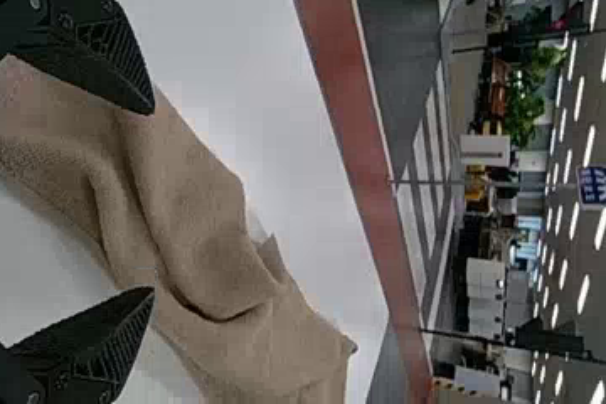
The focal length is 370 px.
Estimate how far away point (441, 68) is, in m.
5.938
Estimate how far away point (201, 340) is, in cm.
34.2
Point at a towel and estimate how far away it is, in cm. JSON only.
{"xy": [118, 165], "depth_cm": 27.9}
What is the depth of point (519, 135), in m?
9.403
